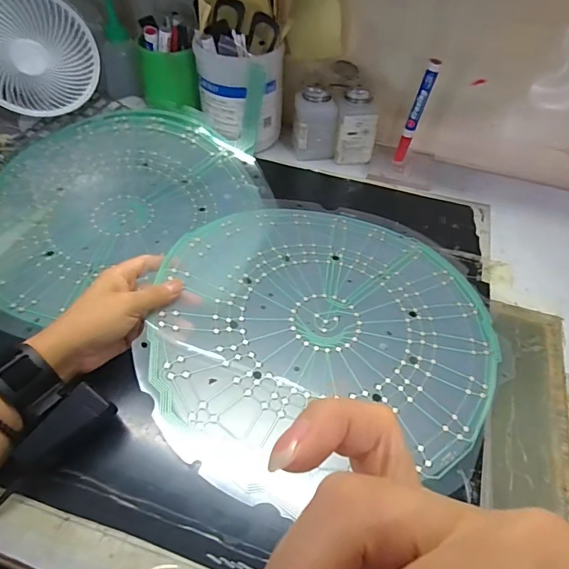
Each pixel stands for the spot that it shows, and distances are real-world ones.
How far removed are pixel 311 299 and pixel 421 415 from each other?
0.525ft

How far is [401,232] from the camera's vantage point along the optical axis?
54.2cm

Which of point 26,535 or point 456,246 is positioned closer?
point 26,535

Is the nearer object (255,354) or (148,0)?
(255,354)

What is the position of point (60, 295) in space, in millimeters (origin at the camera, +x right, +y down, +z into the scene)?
(-232, 12, 455)

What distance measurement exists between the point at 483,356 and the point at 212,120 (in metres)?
0.457

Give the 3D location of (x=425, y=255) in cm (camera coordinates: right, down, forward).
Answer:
(16.8, -3.4, 51.5)

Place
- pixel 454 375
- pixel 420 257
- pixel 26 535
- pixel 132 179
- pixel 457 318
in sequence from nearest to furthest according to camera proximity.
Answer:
1. pixel 26 535
2. pixel 454 375
3. pixel 457 318
4. pixel 420 257
5. pixel 132 179

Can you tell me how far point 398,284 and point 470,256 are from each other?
4.38 inches

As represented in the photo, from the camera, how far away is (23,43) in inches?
19.81

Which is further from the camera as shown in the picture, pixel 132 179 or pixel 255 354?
pixel 132 179

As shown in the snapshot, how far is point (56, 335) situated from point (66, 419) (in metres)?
0.065

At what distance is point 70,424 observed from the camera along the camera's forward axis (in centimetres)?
32.7

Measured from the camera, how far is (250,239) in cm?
50.0

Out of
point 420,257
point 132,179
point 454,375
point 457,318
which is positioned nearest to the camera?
point 454,375

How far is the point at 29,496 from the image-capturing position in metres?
0.319

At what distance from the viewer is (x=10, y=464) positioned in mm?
324

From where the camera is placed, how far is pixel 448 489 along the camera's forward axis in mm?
339

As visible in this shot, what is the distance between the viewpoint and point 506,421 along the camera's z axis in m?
0.382

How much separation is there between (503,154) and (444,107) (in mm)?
113

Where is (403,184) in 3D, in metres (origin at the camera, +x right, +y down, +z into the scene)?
(0.166, -0.138, 0.605)

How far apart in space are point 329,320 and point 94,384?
0.745 ft

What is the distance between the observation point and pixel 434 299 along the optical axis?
47.2 cm
